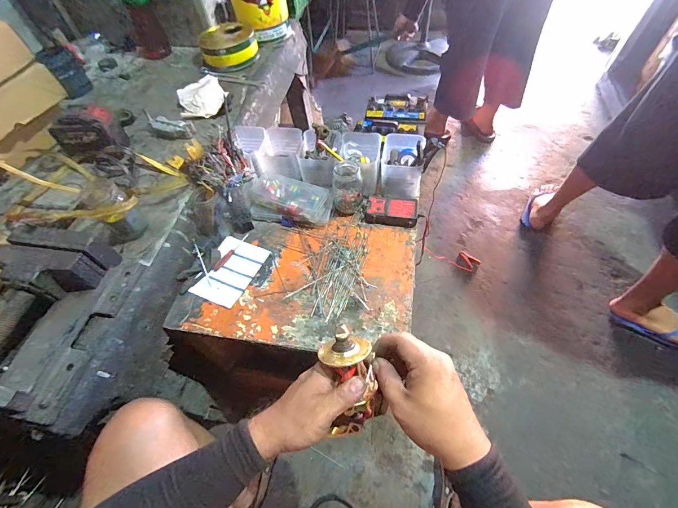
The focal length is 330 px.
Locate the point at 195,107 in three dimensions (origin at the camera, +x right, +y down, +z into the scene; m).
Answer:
(-0.370, -0.379, 0.848)

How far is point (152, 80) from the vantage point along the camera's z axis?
3.150ft

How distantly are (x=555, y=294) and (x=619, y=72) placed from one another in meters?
1.302

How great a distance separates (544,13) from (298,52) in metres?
0.849

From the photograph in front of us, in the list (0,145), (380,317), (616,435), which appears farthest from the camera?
(616,435)

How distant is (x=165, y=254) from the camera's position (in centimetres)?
61.2

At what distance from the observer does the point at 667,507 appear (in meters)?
0.763

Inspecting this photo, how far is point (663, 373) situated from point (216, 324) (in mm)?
1228

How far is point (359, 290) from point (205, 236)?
0.338 meters

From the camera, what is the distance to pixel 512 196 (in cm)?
133.4

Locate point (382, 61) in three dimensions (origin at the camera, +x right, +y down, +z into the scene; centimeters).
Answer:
(26.3, -115.7, 197.7)

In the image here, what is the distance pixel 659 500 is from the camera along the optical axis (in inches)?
30.25

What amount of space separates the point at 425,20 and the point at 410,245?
1795 mm

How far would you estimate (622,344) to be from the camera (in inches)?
39.64

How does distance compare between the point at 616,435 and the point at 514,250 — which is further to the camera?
the point at 514,250

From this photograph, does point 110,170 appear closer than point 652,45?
Yes

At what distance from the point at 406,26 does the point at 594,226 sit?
43.18 inches

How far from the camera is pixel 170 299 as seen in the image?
0.619 meters

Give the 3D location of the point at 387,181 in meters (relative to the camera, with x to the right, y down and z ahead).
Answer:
(0.102, -0.154, 0.695)

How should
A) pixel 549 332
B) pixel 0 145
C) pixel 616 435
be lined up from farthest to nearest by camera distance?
pixel 549 332, pixel 616 435, pixel 0 145

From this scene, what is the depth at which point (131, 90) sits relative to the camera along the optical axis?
93.5 cm

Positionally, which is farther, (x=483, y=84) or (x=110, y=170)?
(x=483, y=84)

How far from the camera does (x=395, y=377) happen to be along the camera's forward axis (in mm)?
361
